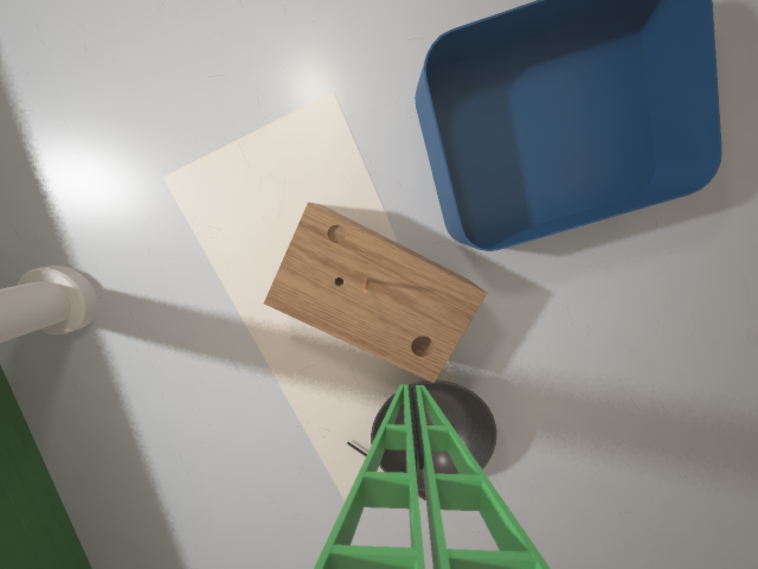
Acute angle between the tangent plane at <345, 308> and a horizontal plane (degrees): 0
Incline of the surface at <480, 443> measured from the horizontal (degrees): 60
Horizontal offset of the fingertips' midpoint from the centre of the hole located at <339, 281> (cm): 6
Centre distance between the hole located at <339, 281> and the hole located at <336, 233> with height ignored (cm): 5
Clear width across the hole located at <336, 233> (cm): 2
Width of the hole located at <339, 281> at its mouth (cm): 1
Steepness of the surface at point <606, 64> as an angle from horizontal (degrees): 0
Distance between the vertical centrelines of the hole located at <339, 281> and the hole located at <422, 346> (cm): 12
